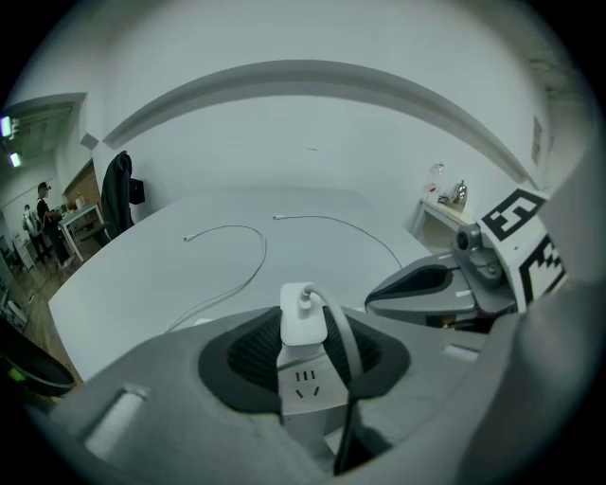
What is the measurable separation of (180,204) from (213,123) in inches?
25.51

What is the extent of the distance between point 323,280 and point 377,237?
0.742 feet

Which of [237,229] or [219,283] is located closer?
[219,283]

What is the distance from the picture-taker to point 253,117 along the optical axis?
0.715 meters

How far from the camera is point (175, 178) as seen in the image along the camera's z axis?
931 mm

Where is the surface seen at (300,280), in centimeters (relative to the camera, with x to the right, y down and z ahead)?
(-0.3, 6.7, 23.0)

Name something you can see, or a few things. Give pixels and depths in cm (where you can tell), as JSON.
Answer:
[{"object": "long white plastic power strip", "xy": [304, 386]}, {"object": "small white cube-shaped charger", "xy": [304, 315], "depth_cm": 10.5}]

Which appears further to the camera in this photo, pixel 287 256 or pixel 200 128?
pixel 200 128

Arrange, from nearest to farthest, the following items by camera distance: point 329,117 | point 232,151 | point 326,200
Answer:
point 326,200, point 329,117, point 232,151

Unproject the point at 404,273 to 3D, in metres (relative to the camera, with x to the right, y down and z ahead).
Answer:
(0.115, 0.037, 0.138)

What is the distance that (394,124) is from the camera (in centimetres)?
65.8

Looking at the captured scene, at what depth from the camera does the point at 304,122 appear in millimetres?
723

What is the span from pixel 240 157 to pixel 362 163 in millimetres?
816

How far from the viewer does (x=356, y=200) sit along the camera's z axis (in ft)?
2.194

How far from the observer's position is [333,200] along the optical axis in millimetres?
631

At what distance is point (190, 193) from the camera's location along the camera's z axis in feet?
3.284

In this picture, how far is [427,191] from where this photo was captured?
2.738 feet

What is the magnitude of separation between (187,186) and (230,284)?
4.116 feet
